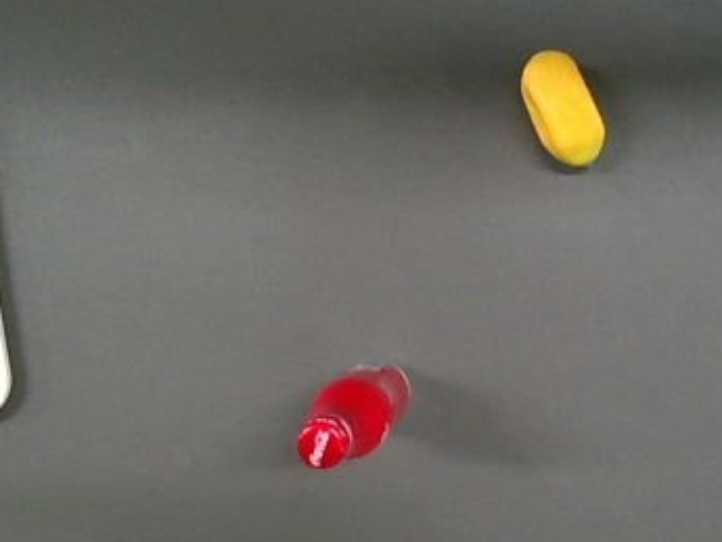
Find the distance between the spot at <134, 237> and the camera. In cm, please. About 68.1 cm.
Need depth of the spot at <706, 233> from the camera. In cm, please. About 59.9 cm.
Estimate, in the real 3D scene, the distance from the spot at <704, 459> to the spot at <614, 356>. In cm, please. About 10.4 cm.
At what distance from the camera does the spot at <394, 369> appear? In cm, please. About 63.9 cm.
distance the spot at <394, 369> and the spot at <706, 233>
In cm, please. About 25.7 cm.
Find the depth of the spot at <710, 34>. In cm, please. About 59.9 cm.
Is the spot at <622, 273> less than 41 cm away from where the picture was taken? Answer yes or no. No.
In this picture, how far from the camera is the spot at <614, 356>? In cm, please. About 61.5 cm.
